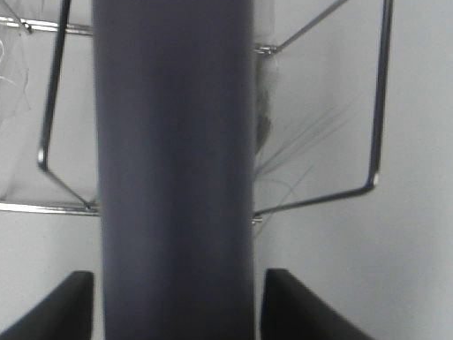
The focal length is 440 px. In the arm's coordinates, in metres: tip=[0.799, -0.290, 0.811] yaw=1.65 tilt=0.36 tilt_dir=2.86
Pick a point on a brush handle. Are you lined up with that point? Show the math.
Brush handle: at (173, 212)
Where the gripper would land: (178, 301)
Gap right in the picture ≈ -0.004 m
Gap up in the picture ≈ 0.026 m
Picture right, in the arm's axes = (cos(yaw), sin(yaw)) = (cos(1.65), sin(1.65)) = (-0.079, 0.997)
Picture up, in the arm's axes = (-sin(yaw), cos(yaw)) = (-0.997, -0.079)
Move = gap right * picture right + gap up * picture up = -0.004 * (-0.079, 0.997) + 0.026 * (-0.997, -0.079) = (-0.026, -0.006) m
Target = tip + move = (0.799, -0.290) + (-0.026, -0.006) = (0.773, -0.296) m
Length of the move = sqrt((-0.026)^2 + (-0.006)^2) = 0.027 m
Lined up (within 0.02 m)? 0.027 >= 0.02, so no
